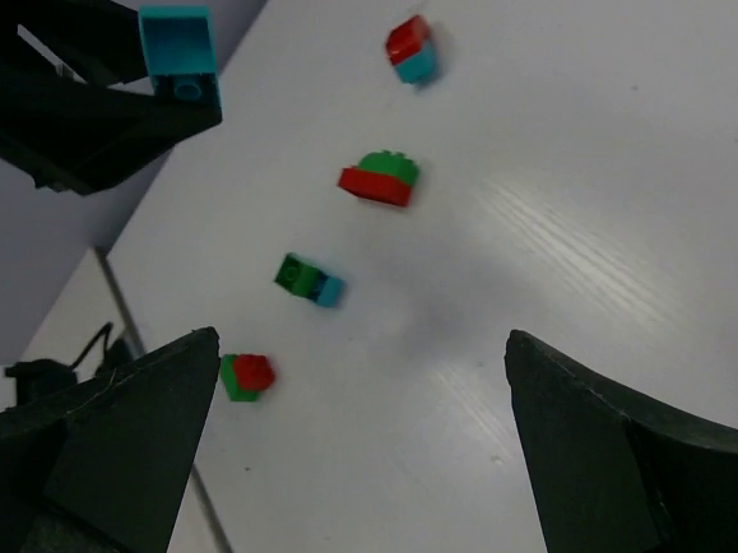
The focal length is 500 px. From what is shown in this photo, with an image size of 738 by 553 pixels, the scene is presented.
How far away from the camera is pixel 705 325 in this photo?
30.8cm

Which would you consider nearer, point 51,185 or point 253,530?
point 51,185

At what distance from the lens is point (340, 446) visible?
449 millimetres

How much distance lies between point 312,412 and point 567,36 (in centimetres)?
39.7

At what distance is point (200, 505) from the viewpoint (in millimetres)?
531

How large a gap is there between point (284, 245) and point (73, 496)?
0.47m

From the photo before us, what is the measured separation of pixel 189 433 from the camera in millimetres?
128

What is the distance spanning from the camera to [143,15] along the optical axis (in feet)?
0.75

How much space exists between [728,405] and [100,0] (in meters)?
0.41

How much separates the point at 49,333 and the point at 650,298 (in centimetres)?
86.2

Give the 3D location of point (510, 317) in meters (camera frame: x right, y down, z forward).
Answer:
(0.109, 0.032, 0.382)

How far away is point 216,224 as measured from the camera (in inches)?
24.67

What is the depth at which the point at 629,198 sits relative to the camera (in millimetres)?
350

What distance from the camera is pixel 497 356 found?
382 mm

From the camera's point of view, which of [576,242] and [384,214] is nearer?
[576,242]

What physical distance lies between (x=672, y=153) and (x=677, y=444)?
1.113 ft

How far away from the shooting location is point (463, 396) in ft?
1.28

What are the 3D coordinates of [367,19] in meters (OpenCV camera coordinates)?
(-0.001, -0.281, 0.546)

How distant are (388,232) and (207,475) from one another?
0.33 metres

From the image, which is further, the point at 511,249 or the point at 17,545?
the point at 511,249

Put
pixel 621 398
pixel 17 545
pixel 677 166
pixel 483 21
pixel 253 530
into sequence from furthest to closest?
pixel 253 530 > pixel 483 21 > pixel 677 166 > pixel 621 398 > pixel 17 545

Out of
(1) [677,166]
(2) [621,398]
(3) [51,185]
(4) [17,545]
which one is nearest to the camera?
(4) [17,545]

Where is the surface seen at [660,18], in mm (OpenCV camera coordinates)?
(216, -191, 363)
